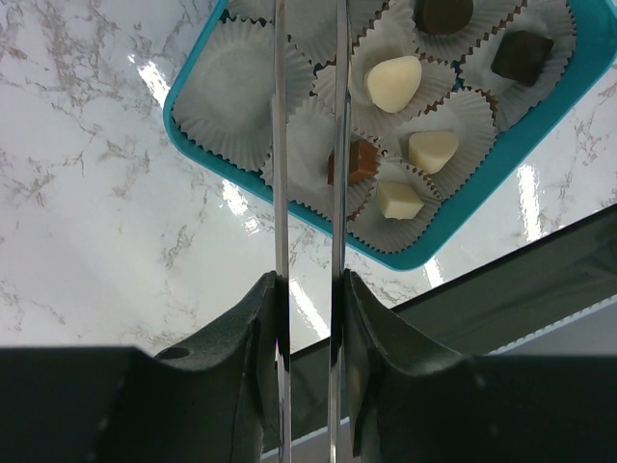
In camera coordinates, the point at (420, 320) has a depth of 14.3 in.
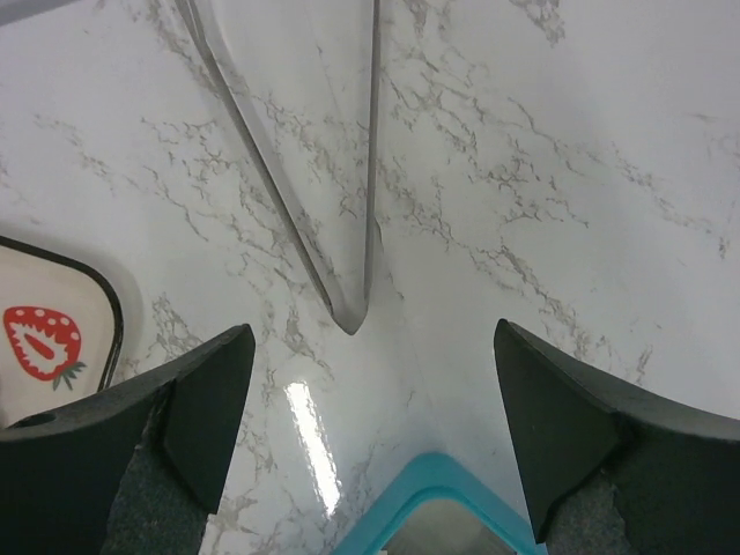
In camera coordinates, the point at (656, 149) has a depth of 11.4 in.
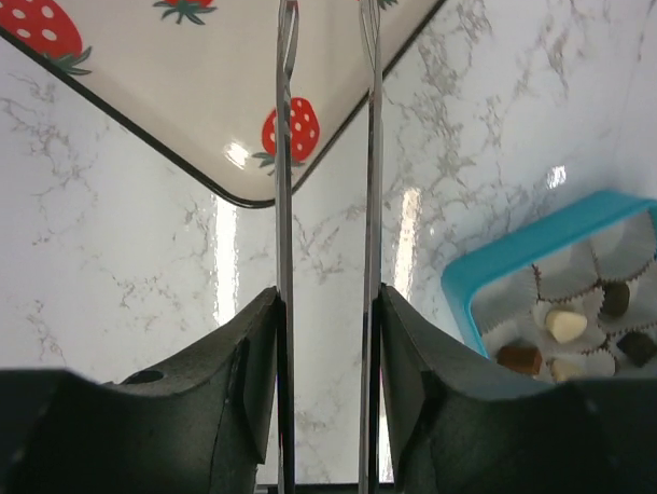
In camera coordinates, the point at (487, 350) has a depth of 15.9 in.
